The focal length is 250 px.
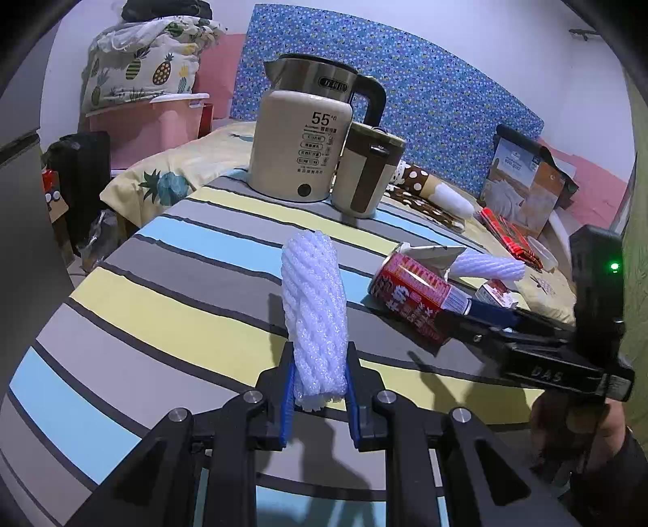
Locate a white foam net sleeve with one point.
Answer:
[315,312]

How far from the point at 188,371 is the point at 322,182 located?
31.0cm

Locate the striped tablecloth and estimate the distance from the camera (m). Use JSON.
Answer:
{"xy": [162, 308], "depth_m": 0.158}

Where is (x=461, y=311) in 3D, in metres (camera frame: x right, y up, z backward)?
(0.112, -0.022, -0.176)

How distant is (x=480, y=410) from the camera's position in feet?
0.538

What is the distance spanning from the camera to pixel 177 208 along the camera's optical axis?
26.0 cm

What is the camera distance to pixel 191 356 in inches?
5.56

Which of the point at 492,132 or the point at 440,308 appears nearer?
the point at 440,308

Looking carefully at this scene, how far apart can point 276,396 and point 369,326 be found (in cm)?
13.8

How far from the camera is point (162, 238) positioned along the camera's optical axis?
0.214m

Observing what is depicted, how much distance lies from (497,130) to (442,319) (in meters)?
1.622

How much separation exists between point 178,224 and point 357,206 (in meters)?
0.223

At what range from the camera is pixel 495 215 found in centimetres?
93.5

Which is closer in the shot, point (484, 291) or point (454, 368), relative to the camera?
point (454, 368)

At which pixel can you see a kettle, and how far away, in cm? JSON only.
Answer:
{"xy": [302, 150], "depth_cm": 30.1}

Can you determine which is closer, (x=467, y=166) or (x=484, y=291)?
(x=484, y=291)

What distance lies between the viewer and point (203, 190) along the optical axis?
12.18 inches

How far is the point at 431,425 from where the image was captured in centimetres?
6.6

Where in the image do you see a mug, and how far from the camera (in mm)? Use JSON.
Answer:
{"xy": [367, 170], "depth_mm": 284}

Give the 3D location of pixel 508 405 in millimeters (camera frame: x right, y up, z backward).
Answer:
(186, -120, -173)

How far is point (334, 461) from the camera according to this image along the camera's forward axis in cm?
11.7
